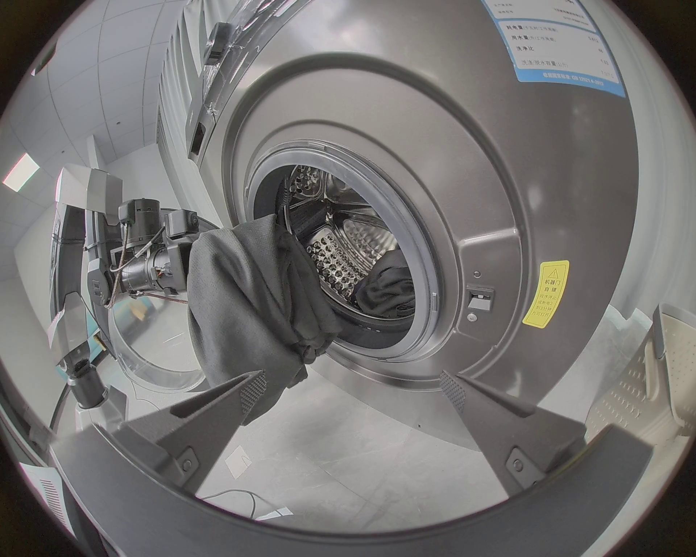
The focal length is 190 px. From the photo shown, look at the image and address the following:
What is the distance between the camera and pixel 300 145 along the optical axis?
0.147 meters

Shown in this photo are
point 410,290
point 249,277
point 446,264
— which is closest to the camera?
point 446,264

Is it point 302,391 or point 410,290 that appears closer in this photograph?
point 410,290

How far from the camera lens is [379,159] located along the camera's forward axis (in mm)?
118

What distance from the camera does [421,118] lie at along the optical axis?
83mm

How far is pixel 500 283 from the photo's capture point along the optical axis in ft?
0.357

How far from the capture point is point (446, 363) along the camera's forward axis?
0.632ft

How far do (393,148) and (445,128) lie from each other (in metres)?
0.036

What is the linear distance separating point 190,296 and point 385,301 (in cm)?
29.6

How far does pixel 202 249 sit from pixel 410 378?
1.054 feet

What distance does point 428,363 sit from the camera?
0.700 feet

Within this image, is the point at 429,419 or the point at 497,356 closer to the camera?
the point at 497,356

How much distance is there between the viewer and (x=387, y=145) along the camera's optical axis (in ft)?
0.354

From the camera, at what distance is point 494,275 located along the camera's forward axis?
11.0cm

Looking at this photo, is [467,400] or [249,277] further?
[249,277]

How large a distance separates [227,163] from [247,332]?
254 millimetres

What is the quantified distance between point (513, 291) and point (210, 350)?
0.264 meters

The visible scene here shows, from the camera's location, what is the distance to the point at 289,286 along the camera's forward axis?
20.8 cm

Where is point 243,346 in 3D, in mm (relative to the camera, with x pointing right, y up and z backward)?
(-103, -67, -164)

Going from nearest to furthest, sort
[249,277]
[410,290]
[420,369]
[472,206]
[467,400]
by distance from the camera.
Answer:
[467,400] → [472,206] → [249,277] → [420,369] → [410,290]

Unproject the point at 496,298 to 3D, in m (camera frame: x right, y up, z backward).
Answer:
(0.108, -0.015, -0.116)

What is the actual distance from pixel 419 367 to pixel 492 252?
0.188 metres

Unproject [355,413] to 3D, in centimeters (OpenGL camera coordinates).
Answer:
(2.2, -41.5, -50.4)
